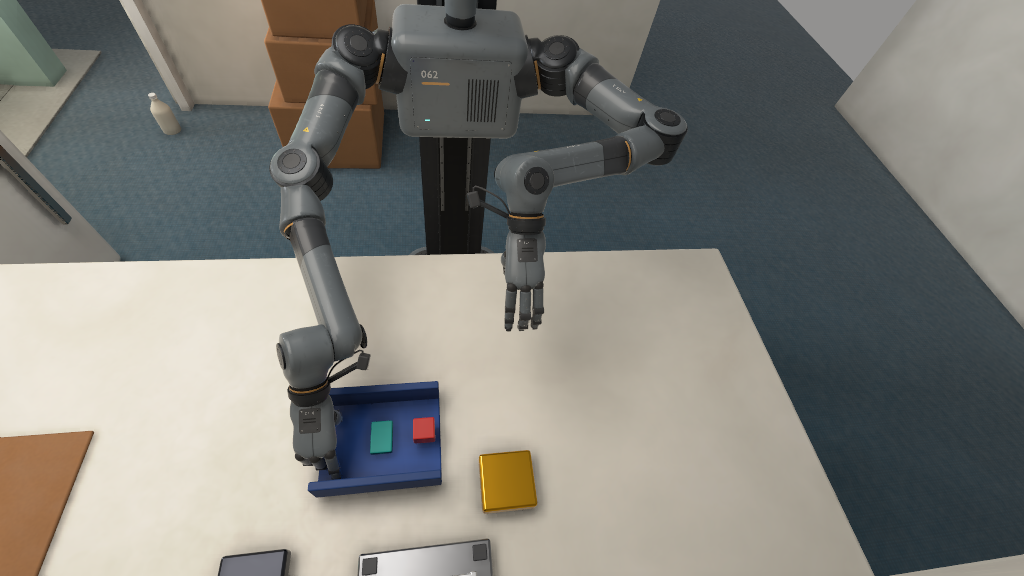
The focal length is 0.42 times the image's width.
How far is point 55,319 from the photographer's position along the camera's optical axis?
3.076 feet

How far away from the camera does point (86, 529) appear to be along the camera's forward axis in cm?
74.3

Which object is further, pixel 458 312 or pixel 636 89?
pixel 636 89

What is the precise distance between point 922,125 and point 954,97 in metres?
0.209

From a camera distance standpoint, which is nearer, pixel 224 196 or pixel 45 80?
pixel 224 196

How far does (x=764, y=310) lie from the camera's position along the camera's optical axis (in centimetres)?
228.1

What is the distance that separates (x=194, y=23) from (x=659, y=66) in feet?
10.047

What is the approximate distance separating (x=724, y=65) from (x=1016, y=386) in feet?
9.222

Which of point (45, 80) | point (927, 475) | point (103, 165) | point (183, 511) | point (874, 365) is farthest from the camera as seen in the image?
point (45, 80)

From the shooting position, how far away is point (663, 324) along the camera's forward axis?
1102 millimetres

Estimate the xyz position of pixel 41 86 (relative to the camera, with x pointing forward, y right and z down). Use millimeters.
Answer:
(2588, -2689, -1152)

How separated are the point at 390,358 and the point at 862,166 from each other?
352.9 cm

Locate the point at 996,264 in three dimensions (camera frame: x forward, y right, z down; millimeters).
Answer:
(2517, 2693, -131)

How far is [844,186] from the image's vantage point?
293.7cm

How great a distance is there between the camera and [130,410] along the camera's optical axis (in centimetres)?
85.4

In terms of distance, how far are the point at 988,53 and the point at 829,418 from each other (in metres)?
2.325

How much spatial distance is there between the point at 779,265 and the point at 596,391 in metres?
1.990

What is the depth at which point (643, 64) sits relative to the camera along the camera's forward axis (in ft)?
11.589

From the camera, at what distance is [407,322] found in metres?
1.026

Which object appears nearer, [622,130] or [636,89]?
[622,130]

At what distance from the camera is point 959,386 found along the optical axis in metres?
2.153

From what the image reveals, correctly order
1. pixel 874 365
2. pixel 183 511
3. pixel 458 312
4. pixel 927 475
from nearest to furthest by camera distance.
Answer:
pixel 183 511
pixel 458 312
pixel 927 475
pixel 874 365

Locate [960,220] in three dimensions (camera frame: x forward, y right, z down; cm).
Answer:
(268.3, 265.7, -40.0)
